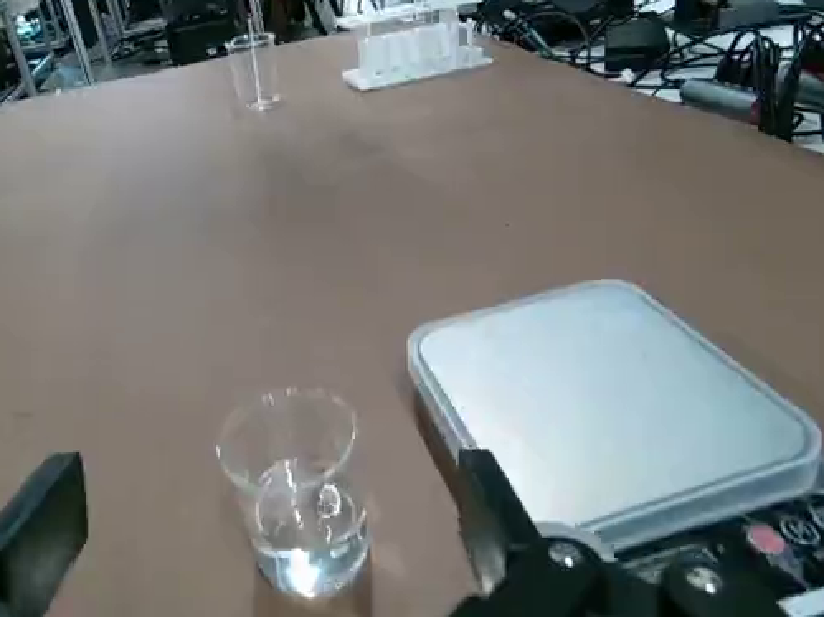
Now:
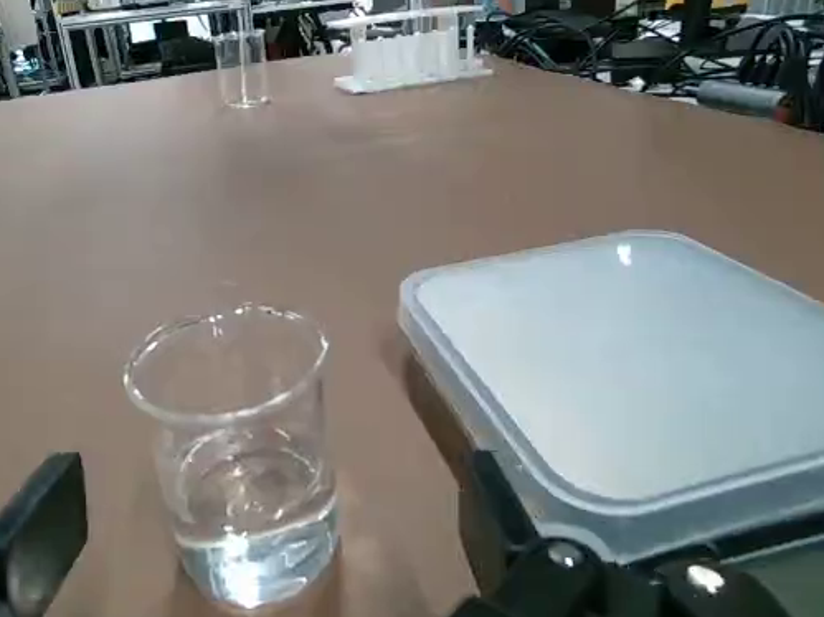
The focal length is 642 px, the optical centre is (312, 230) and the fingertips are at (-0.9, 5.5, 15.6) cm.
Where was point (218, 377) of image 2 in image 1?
[275, 438]
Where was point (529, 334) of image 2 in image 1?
[509, 387]
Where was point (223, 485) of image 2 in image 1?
[287, 509]
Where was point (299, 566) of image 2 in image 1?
[343, 568]
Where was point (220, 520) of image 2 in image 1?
[286, 535]
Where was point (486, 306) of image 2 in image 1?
[477, 358]
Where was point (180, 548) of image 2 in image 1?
[258, 554]
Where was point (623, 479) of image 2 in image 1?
[568, 507]
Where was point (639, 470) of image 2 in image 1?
[581, 502]
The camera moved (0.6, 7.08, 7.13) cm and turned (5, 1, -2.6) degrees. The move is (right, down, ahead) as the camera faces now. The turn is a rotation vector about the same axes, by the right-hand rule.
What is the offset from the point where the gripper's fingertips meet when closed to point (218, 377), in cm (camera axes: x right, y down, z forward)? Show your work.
Match in image 1: (275, 438)
Lens distortion: small
Without the rotation = (275, 438) rotated by (-5, -1, 2.6) degrees = (251, 500)
Disparity in y = 500 - 377 = 123 px
Pixels from centre = 500 - 230 = 270 px
Depth = (focal length * move down - pixels from centre * move ahead) / disparity = (642 * 7.08 - 270 * 7.13) / 123 = (4545.36 - 1925.1) / 123 = 2620.26 / 123 = 21.3 cm
Right of the camera = (x - centre x) * depth / focal length = (218 - 312) * 21.3 / 642 = -3.1 cm
Down from the camera = (y - centre y) * depth / focal length = (377 - 230) * 21.3 / 642 = 4.9 cm
From the fingertips = (right, down, depth) - fingertips = (-3.1, 4.9, 21.3) - (-0.9, 5.5, 15.6) = (-2.2, -0.6, 5.7) cm
Between the fingers? no
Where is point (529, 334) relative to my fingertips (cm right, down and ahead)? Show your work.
Match in image 1: (509, 387)
Lens distortion: small
Without the rotation = (509, 387) rotated by (-5, -1, 2.6) degrees = (493, 456)
Disparity in y = 456 - 334 = 122 px
Pixels from centre = 456 - 230 = 226 px
Depth = (focal length * move down - pixels from centre * move ahead) / disparity = (642 * 7.08 - 226 * 7.13) / 122 = (4545.36 - 1611.38) / 122 = 2933.98 / 122 = 24.0 cm
Right of the camera = (x - centre x) * depth / focal length = (529 - 312) * 24.0 / 642 = 8.1 cm
Down from the camera = (y - centre y) * depth / focal length = (334 - 230) * 24.0 / 642 = 3.9 cm
From the fingertips = (right, down, depth) - fingertips = (8.1, 3.9, 24.0) - (-0.9, 5.5, 15.6) = (9.0, -1.6, 8.4) cm
Between the fingers? no
